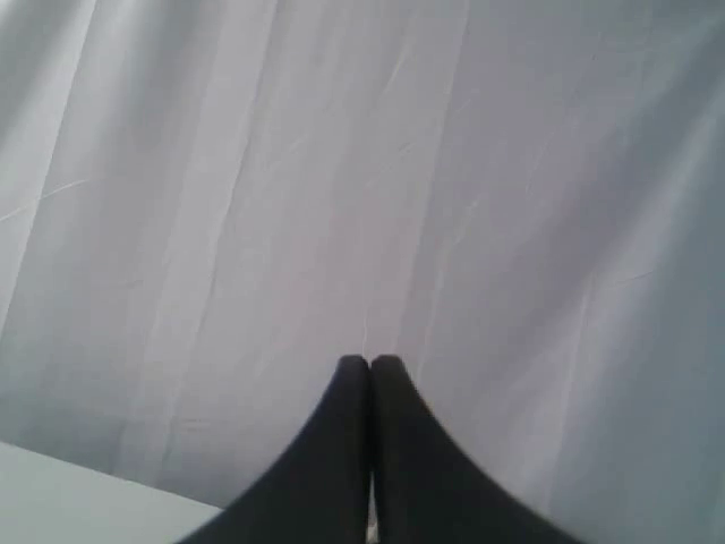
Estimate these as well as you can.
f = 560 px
3D distance between the spot at pixel (633, 332) and the curtain at pixel (341, 170) (m) = 0.456
the curtain at pixel (341, 170) depth estimate (m) = 0.779
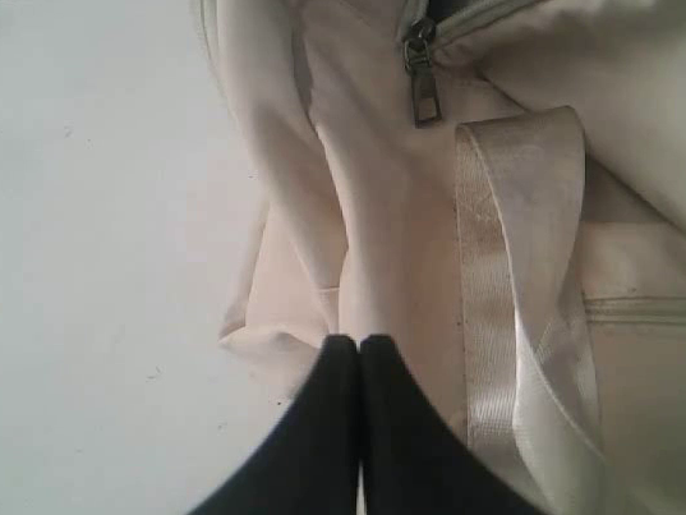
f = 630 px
3D distance between the spot at pixel (64, 64) and the webbing handle at pixel (516, 267) (m) = 0.492
the spot at pixel (576, 354) depth estimate (m) = 0.191
